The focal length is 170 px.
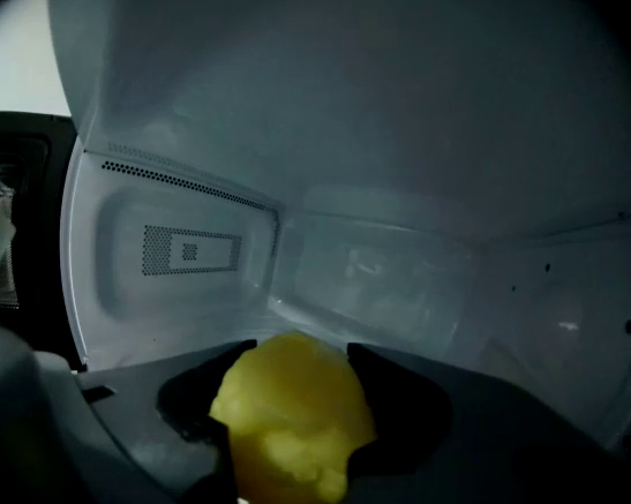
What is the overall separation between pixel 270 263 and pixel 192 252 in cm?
12.5

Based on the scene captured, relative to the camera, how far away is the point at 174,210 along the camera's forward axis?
153mm

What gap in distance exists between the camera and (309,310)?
0.25 metres

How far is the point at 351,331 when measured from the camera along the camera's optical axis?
0.23 meters

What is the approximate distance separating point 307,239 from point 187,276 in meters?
0.18

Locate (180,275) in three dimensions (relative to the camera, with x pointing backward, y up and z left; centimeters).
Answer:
(-17.9, -2.8, 16.6)

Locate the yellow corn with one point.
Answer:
(293, 434)

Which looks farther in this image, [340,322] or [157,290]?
[340,322]

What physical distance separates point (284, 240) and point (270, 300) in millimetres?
103

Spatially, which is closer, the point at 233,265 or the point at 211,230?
the point at 211,230

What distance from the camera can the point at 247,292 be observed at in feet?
0.84

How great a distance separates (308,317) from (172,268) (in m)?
0.20

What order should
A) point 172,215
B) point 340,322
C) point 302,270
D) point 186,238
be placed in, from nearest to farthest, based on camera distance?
point 172,215 < point 186,238 < point 340,322 < point 302,270

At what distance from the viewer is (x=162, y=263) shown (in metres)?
0.16

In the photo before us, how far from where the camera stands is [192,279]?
193 mm

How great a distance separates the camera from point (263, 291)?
27.4 centimetres

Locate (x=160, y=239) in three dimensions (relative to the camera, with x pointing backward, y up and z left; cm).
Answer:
(-15.1, 1.5, 16.9)

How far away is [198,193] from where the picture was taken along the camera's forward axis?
16.4cm
